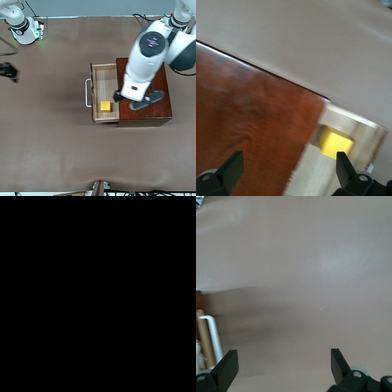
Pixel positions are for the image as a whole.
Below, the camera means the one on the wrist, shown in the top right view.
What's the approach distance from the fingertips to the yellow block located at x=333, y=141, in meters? 0.142 meters.
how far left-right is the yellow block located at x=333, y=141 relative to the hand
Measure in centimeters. Right 7.5 centimeters.
